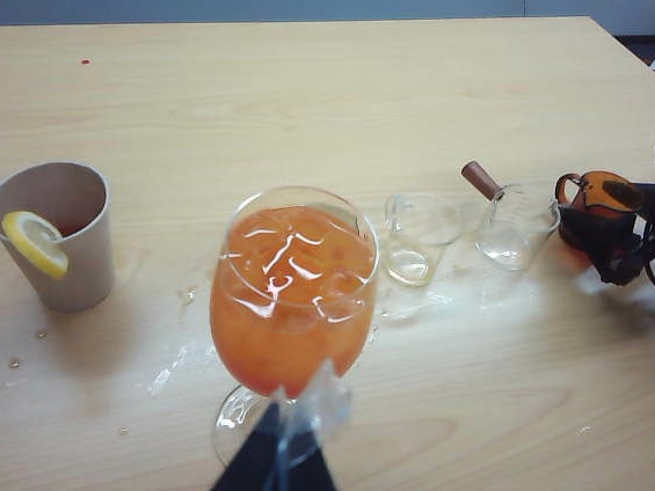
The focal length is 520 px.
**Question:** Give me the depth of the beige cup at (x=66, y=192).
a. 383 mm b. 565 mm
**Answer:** a. 383 mm

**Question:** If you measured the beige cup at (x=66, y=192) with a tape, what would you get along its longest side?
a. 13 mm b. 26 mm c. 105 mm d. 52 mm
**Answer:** c. 105 mm

